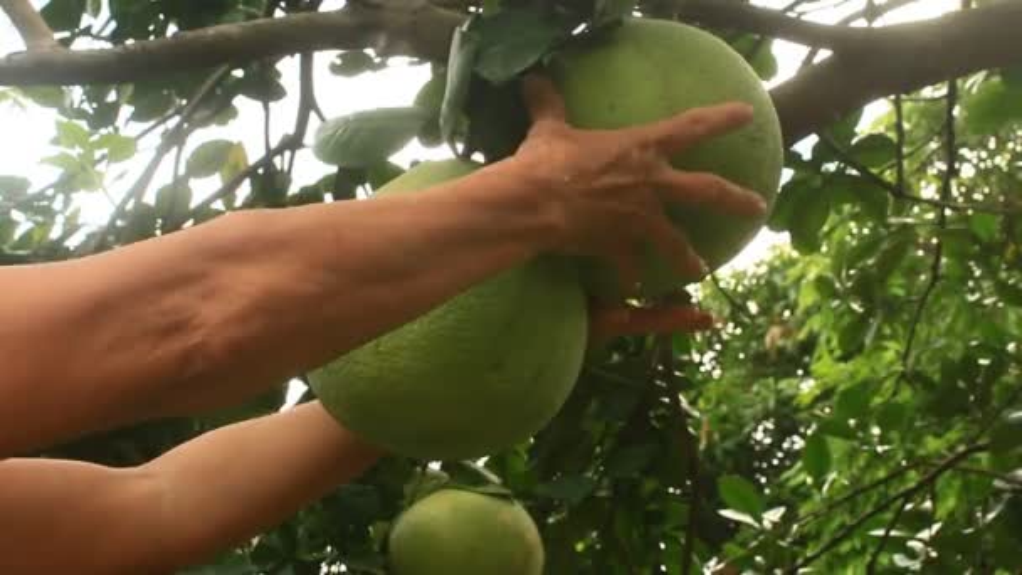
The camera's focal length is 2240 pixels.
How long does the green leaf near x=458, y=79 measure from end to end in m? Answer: 0.09
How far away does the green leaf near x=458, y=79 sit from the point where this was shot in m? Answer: 1.56
